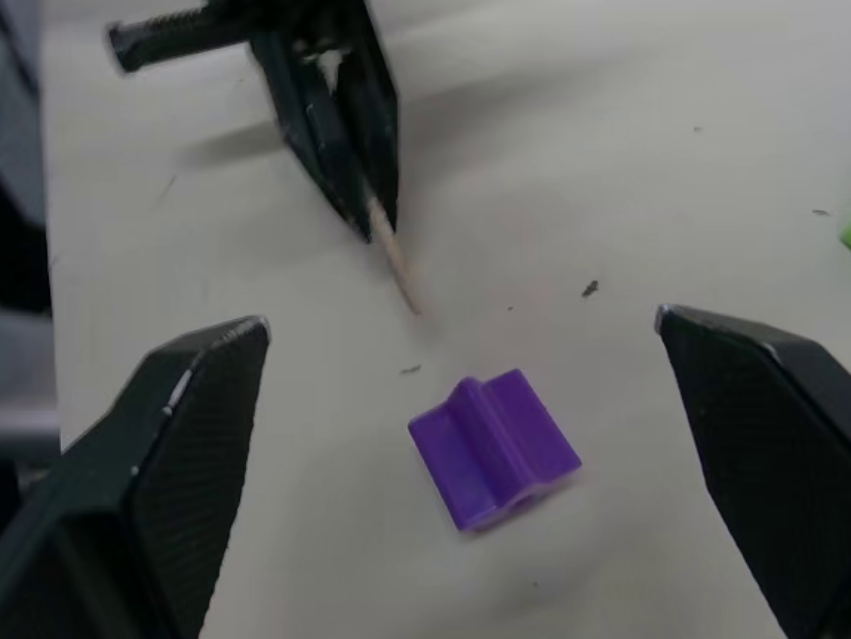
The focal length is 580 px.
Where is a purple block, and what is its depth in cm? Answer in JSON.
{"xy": [492, 448], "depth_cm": 13.7}
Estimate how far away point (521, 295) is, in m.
0.177
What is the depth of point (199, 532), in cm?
7.1
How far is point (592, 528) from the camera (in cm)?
13.8
